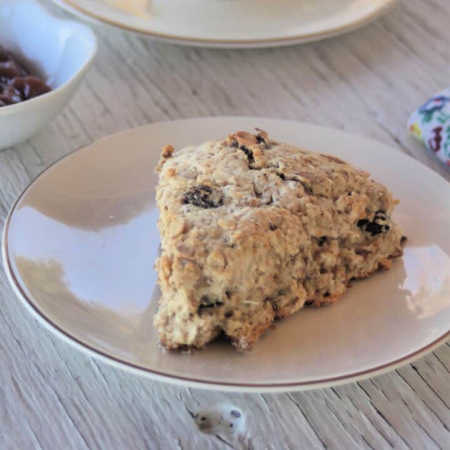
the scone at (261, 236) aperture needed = 86 mm
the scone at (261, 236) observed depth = 366 mm
